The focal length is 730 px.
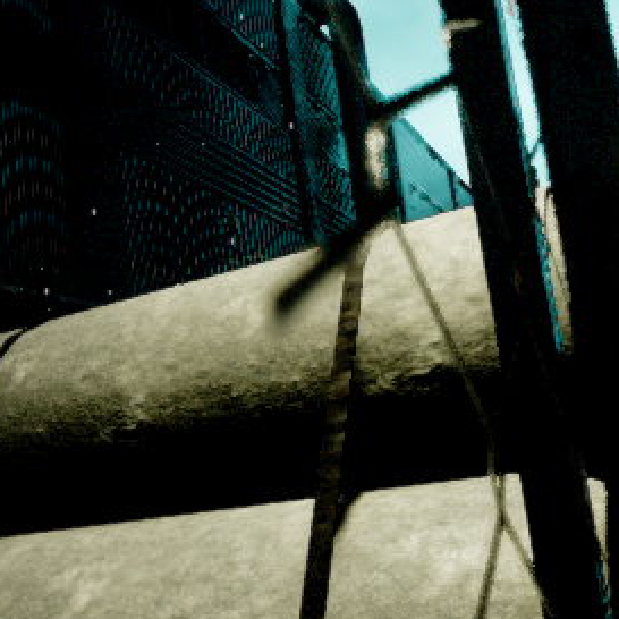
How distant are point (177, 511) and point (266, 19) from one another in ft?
57.0

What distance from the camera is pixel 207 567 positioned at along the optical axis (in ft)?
12.2

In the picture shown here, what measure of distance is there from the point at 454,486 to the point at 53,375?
123 inches

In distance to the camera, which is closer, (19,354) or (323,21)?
(19,354)

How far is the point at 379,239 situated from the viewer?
15.4 ft

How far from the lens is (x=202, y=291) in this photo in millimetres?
5248

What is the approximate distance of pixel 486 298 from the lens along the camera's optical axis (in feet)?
12.9

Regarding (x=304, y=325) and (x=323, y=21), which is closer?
(x=304, y=325)

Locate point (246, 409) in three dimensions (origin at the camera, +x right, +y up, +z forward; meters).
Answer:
(-0.38, -0.63, 4.53)

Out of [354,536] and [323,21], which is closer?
[354,536]

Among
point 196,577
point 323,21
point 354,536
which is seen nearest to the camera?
point 354,536

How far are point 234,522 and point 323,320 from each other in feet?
4.20

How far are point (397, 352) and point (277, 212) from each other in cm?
1423

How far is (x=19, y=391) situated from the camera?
5.50 metres

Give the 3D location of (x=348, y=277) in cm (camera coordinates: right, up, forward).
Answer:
(25, 18, 448)

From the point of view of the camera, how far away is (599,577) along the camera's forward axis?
6.80 ft

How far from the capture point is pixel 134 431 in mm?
4919

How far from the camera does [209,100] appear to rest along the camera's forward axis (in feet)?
53.6

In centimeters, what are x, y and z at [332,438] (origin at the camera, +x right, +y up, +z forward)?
(13, -68, 376)

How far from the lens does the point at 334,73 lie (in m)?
23.6

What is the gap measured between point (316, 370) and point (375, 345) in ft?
1.31

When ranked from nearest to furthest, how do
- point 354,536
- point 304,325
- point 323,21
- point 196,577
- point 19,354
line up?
point 354,536
point 196,577
point 304,325
point 19,354
point 323,21

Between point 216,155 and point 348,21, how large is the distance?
8150mm
